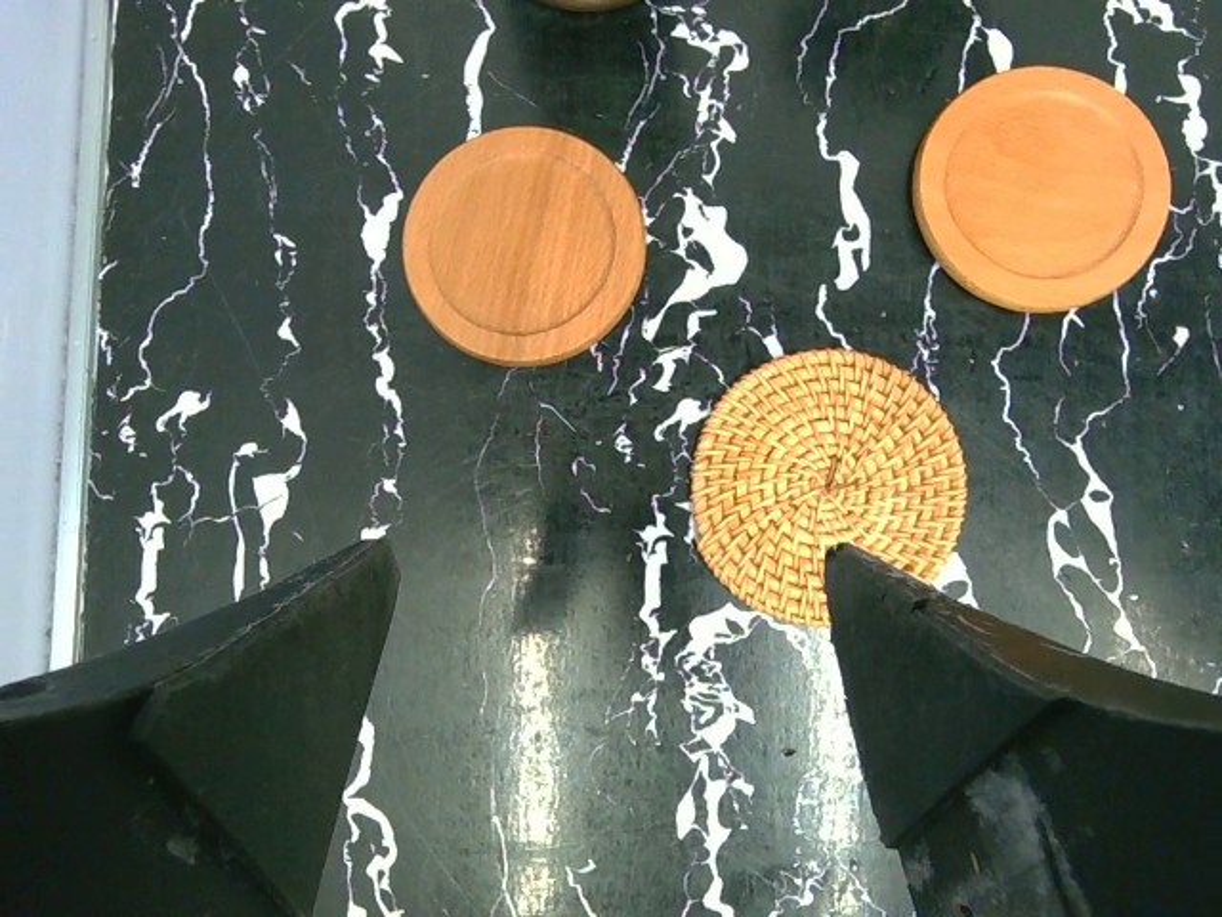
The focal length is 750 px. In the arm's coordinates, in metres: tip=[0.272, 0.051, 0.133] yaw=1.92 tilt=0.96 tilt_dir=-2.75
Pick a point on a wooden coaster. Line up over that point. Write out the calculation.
Wooden coaster: at (1041, 180)
Going straight down, the gripper lands at: (625, 551)
Error right in the image ≈ 0.150 m
Error up in the image ≈ 0.136 m
Image right, in the arm's axes = (cos(yaw), sin(yaw)) = (cos(1.92), sin(1.92)) = (-0.342, 0.940)
Image up, in the arm's axes = (-sin(yaw), cos(yaw)) = (-0.940, -0.342)
Move = error right * image right + error up * image up = 0.150 * (-0.342, 0.940) + 0.136 * (-0.940, -0.342) = (-0.179, 0.094) m
Target = tip + move = (0.272, 0.051) + (-0.179, 0.094) = (0.093, 0.145) m
Length of the move = sqrt((-0.179)^2 + 0.094^2) = 0.202 m
Lined up already (within 0.02 m)? 0.202 >= 0.02, so no
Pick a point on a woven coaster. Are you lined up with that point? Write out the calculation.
Woven coaster: at (829, 449)
Going straight down, the gripper lands at: (625, 551)
Error right in the image ≈ 0.072 m
Error up in the image ≈ 0.037 m
Image right, in the arm's axes = (cos(yaw), sin(yaw)) = (cos(1.92), sin(1.92)) = (-0.342, 0.940)
Image up, in the arm's axes = (-sin(yaw), cos(yaw)) = (-0.940, -0.342)
Move = error right * image right + error up * image up = 0.072 * (-0.342, 0.940) + 0.037 * (-0.940, -0.342) = (-0.059, 0.055) m
Target = tip + move = (0.272, 0.051) + (-0.059, 0.055) = (0.213, 0.106) m
Length of the move = sqrt((-0.059)^2 + 0.055^2) = 0.081 m
Lined up (within 0.02 m)? 0.081 >= 0.02, so no
